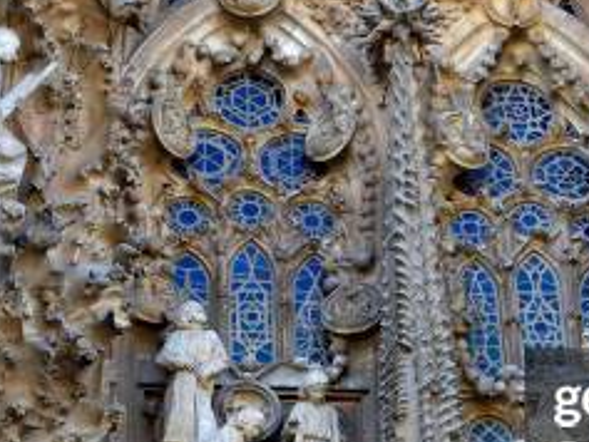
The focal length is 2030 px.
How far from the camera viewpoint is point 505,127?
11.9 m

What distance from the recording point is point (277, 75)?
1181 cm

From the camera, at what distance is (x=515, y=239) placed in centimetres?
1142

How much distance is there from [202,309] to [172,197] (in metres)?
1.00

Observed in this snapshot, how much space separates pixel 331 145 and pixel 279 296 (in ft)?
3.18

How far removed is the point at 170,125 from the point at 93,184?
1.20 metres

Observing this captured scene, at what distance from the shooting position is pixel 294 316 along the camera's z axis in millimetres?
10939

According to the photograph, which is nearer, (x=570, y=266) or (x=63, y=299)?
(x=63, y=299)

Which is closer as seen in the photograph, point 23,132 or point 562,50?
point 23,132

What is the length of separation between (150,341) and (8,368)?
1.25m

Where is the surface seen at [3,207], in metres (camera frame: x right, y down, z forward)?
(-1.29, -0.06, 9.10)

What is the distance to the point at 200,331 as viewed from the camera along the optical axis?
10.2 metres

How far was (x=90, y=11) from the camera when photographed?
10465mm

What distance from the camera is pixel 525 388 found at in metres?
10.6

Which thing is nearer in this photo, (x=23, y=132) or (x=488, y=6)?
(x=23, y=132)

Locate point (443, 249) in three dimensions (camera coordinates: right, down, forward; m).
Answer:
(0.79, 0.15, 10.75)

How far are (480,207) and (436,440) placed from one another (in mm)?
2084

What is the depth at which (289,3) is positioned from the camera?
39.3 feet

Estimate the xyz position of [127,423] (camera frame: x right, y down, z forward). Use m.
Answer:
(-0.84, 1.02, 10.27)

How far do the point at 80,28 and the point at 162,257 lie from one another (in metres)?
1.27

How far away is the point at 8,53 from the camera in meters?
9.74
